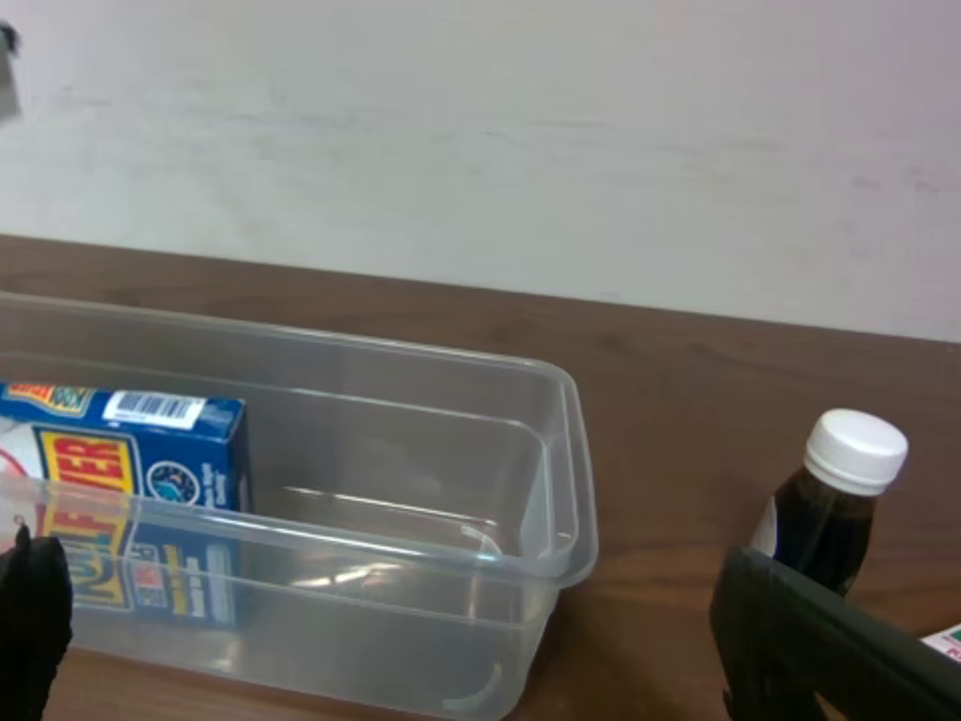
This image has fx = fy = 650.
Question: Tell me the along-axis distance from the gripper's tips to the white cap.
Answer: 13.2 centimetres

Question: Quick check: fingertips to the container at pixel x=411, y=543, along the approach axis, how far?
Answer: 8.8 centimetres

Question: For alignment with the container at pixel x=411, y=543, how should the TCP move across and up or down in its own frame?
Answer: right: 0.6 centimetres, then down: 6.5 centimetres

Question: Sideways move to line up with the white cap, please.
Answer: right: 17.2 centimetres

